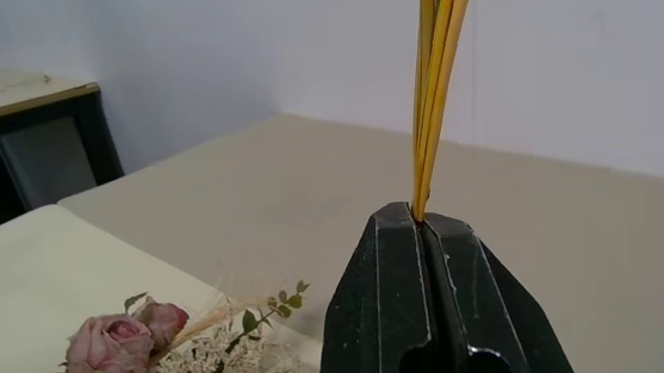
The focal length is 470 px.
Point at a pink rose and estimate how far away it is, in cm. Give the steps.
Pixel: (110, 349)
Endpoints: (69, 344), (148, 362)
Apparent span = sqrt((148 - 69)**2 + (362 - 344)**2) = 81 px
Real span ~ 4.2 cm
Distance = focal length * real span / apparent span = 470 * 4.2 / 81 = 24.4 cm
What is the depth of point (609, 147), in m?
0.563
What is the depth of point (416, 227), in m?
0.080
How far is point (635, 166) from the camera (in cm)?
55.3
